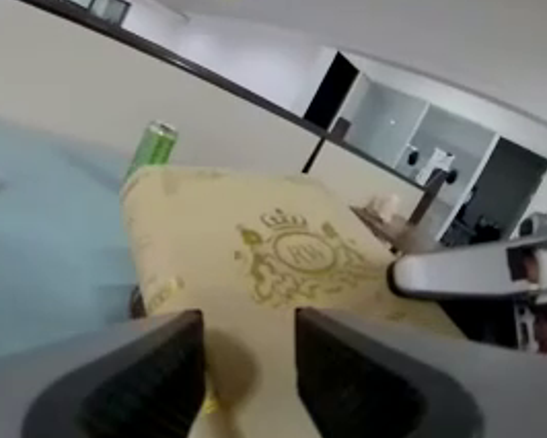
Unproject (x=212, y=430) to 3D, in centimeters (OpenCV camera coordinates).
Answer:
(-2.3, 8.8, 11.8)

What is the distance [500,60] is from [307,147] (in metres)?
2.856

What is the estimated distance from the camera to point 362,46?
10.962 ft

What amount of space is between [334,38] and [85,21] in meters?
3.824

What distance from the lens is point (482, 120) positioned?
4.179 meters

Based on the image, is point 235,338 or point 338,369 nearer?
point 338,369

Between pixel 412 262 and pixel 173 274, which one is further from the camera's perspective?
pixel 412 262

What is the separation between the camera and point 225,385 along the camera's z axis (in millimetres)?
125

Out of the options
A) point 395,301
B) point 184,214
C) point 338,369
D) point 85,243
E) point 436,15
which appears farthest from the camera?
point 436,15

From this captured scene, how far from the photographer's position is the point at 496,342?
186mm

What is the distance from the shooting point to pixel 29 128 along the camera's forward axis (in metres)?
0.502

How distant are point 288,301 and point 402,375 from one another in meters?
0.082

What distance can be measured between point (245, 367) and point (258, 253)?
0.054 m

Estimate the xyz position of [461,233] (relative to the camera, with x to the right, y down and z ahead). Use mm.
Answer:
(3219, 328, 5038)

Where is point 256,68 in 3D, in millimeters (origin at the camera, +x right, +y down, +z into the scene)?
(-258, -2473, 4712)

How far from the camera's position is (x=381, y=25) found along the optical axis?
10.352 feet

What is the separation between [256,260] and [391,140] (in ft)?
17.742

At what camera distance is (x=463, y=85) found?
2.763 m

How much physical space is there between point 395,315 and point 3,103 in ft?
2.329

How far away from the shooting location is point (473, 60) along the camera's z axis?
2.661 m

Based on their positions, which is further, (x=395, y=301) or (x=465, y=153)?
(x=465, y=153)

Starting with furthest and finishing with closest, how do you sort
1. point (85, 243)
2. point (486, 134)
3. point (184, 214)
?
point (486, 134)
point (85, 243)
point (184, 214)

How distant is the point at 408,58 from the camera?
3.052 m
